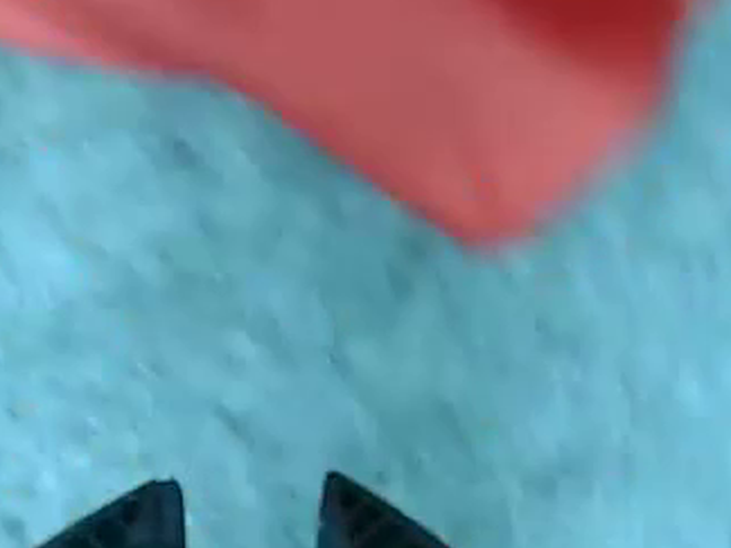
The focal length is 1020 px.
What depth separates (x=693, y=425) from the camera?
0.764 feet

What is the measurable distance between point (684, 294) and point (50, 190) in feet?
0.439

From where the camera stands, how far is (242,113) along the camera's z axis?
20.4 cm

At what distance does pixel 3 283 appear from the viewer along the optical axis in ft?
0.675

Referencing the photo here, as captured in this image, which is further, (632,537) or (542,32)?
(632,537)

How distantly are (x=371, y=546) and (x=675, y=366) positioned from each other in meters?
0.130

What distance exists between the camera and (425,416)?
0.737ft

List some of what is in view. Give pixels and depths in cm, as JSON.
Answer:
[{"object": "red shirt", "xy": [427, 5], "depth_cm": 19.2}]

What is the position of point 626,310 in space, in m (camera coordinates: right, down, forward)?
(0.055, 0.008, 0.224)

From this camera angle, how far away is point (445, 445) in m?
0.227

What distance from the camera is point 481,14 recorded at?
19.4 centimetres

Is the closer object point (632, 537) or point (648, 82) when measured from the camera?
point (648, 82)

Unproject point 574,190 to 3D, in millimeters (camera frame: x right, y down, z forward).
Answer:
(41, -16, 210)

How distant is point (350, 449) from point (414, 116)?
7.5 cm

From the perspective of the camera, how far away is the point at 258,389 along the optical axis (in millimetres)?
218

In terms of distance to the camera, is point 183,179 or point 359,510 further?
point 183,179

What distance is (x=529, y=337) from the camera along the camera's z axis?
223 millimetres

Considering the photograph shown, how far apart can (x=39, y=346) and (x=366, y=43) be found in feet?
0.300
